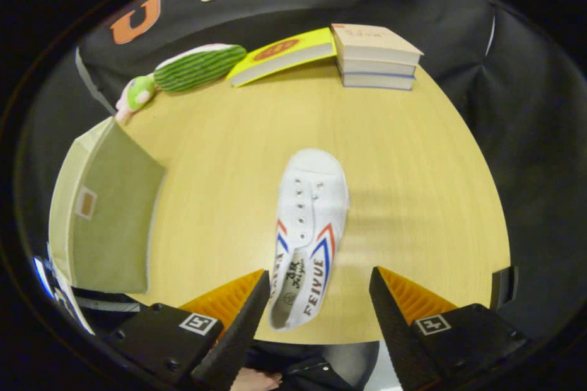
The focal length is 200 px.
Prompt: Which is nearer to the camera, would you say: the wooden table at (403, 171) or the green striped plush toy at (189, 70)?
A) the wooden table
B) the green striped plush toy
Response: A

Prompt: Check whether the white canvas shoe at (308, 228) measures more than 0.03 m from side to side.
A) Yes
B) No
Response: A

Prompt: Estimate depth: the yellow book at (284, 55).
A) 0.339 m
B) 0.095 m
C) 0.050 m
D) 0.180 m
Response: A

